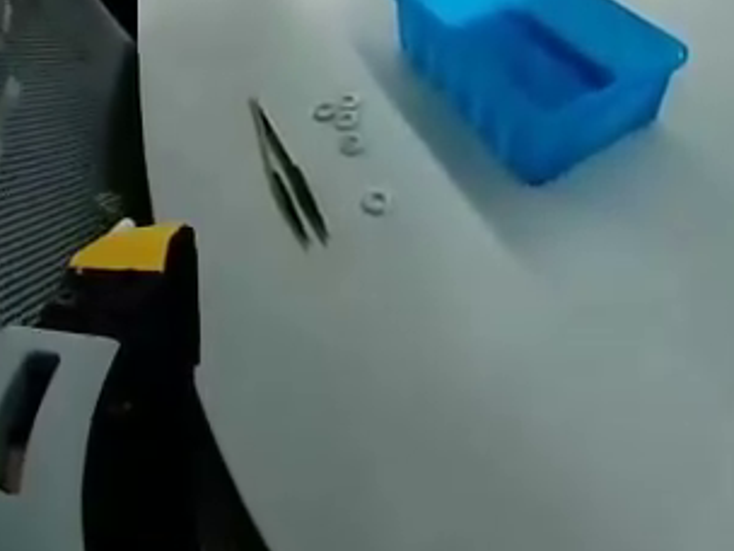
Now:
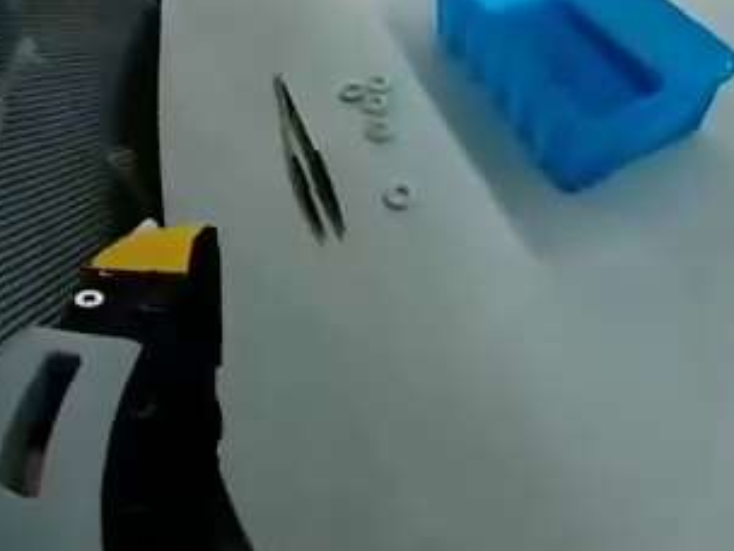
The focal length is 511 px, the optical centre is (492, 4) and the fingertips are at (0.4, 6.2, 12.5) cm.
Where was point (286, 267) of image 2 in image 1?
[270, 275]
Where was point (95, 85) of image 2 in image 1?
[82, 121]
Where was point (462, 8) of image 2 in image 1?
[422, 25]
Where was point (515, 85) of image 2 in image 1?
[477, 93]
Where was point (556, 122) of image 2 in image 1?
[517, 122]
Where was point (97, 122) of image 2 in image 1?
[87, 155]
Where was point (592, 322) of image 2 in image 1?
[567, 306]
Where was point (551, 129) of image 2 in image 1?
[513, 129]
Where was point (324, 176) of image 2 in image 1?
[304, 188]
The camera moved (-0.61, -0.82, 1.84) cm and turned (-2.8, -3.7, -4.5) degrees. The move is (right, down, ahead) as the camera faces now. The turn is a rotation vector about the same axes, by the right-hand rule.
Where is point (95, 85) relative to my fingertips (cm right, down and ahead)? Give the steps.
In image 1: (82, 121)
Lens distortion: too large to triangulate
Depth by eye ~ 23.6 cm
Right of the camera ~ -23.9 cm
Down from the camera ~ 4.9 cm
Offset = (right, down, depth) - fingertips = (-23.9, 4.9, 23.6) - (0.4, 6.2, 12.5) = (-24.3, -1.3, 11.1) cm
Between the fingers? no
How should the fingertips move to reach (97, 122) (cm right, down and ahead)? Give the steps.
In image 1: (87, 155)
Lens distortion: too large to triangulate
Depth by eye ~ 22.1 cm
Right of the camera ~ -22.5 cm
Down from the camera ~ 6.7 cm
Offset = (right, down, depth) - fingertips = (-22.5, 6.7, 22.1) - (0.4, 6.2, 12.5) = (-22.9, 0.5, 9.6) cm
Between the fingers? no
